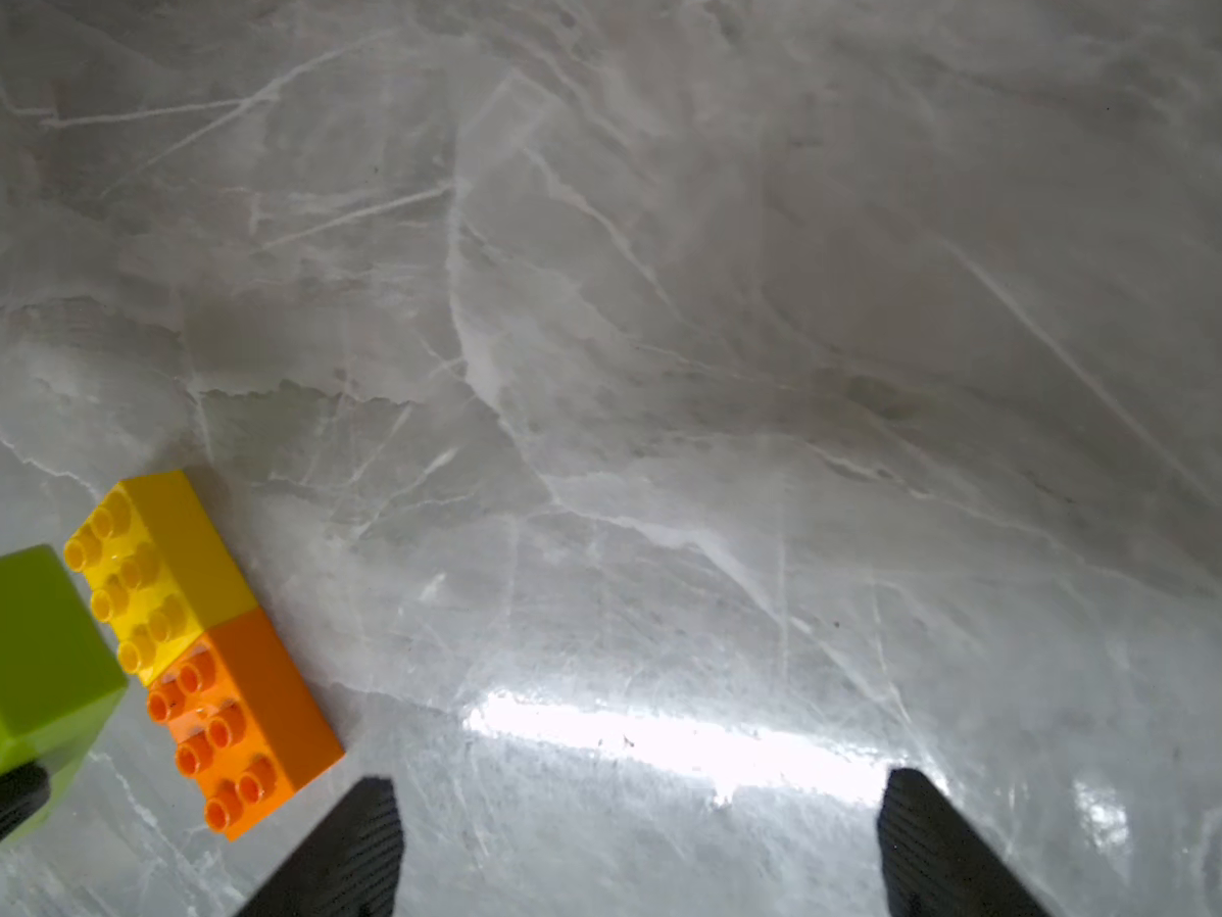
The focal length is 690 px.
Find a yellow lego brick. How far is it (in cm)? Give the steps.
Pixel: (146, 552)
Edges: (109, 494), (193, 641)
Apparent size = sqrt((193 - 109)**2 + (641 - 494)**2) = 169 px
Physical size ~ 4.6 cm
Depth = focal length * physical size / apparent size = 690 * 4.6 / 169 = 18.8 cm
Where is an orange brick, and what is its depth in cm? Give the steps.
Pixel: (235, 706)
Edges: (193, 641), (284, 802)
Apparent size = sqrt((284 - 193)**2 + (802 - 641)**2) = 185 px
Physical size ~ 4.8 cm
Depth = focal length * physical size / apparent size = 690 * 4.8 / 185 = 17.9 cm
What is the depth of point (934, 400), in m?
0.138
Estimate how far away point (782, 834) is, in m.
0.158
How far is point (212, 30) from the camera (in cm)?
19.2
